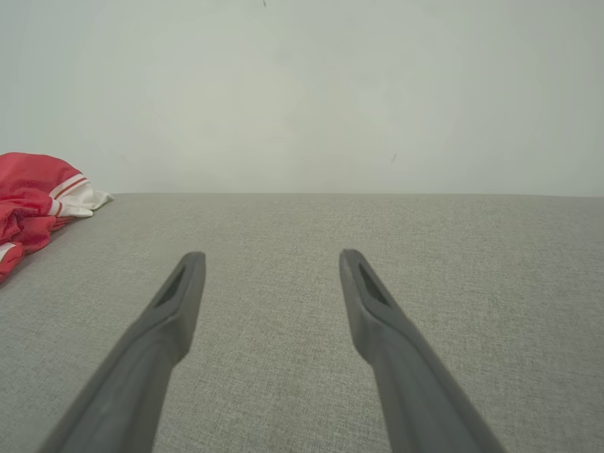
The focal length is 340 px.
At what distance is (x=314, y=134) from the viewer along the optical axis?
23.42 inches

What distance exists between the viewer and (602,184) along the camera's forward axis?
49.5 centimetres

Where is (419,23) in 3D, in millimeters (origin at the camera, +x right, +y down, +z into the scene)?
(160, -276, 484)

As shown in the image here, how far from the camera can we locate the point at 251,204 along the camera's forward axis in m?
0.450

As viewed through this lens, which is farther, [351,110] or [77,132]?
[77,132]

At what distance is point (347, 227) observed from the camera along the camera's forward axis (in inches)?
13.84

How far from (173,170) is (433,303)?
2.072 ft

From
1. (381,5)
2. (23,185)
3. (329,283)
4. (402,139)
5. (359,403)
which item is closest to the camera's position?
(359,403)

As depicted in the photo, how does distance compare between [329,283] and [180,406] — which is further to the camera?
[329,283]

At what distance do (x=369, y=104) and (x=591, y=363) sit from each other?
1.492 feet

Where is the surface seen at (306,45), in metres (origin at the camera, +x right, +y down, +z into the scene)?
(0.007, -0.278, 0.539)

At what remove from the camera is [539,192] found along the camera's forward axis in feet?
1.722

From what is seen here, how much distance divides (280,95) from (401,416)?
0.585 m

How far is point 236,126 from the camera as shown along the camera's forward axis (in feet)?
2.075

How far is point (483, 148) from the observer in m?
0.524

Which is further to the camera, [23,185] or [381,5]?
[381,5]

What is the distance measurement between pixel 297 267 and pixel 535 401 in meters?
0.184

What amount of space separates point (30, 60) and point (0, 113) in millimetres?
203

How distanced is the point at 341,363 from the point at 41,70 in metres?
0.878

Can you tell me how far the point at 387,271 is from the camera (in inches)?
10.83

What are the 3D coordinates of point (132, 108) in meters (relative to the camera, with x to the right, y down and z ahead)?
(-0.343, -0.238, 0.681)

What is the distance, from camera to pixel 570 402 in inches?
6.58

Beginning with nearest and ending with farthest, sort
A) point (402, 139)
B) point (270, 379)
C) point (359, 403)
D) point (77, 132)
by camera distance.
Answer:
point (359, 403)
point (270, 379)
point (402, 139)
point (77, 132)
